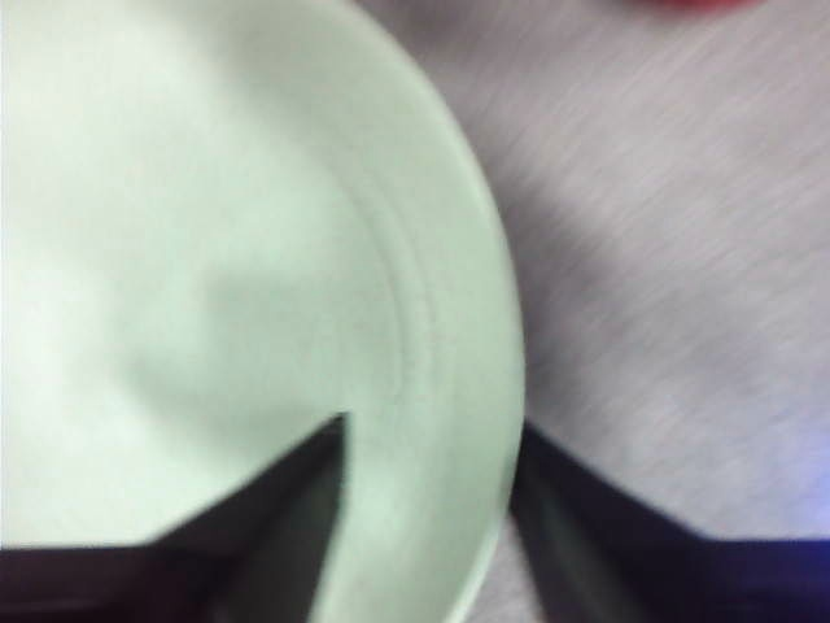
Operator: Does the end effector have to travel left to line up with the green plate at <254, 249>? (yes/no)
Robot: Yes.
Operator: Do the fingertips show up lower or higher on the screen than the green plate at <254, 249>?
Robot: Lower.
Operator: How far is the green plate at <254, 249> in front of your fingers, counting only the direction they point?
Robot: Roughly 4 centimetres.
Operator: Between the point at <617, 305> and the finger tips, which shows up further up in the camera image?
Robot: The point at <617, 305>.
